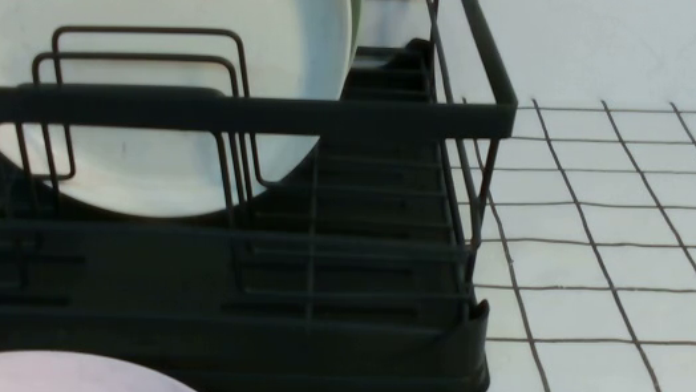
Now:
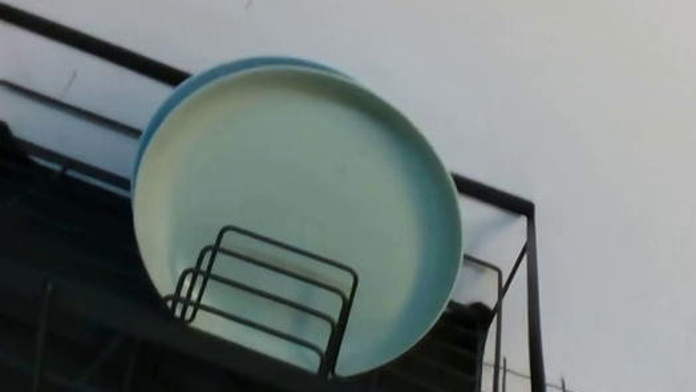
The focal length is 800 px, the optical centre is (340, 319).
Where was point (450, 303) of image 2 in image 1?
[382, 48]
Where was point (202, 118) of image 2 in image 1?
out of view
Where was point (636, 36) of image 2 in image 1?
out of view
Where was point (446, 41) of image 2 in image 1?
out of view
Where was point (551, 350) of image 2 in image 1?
[510, 67]
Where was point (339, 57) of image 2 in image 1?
out of view
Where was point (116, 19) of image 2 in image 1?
out of view
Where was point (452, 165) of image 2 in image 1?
out of view
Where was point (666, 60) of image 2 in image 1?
out of view
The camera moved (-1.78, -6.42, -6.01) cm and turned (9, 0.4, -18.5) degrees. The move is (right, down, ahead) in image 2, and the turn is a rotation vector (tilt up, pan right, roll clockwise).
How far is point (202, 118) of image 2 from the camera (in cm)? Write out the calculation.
Same point in image 1: out of view, so can't triangulate
Depth ≈ 44.7 cm
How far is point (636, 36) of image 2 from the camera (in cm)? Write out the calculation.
Same point in image 1: out of view, so can't triangulate
Depth ≈ 49.5 cm
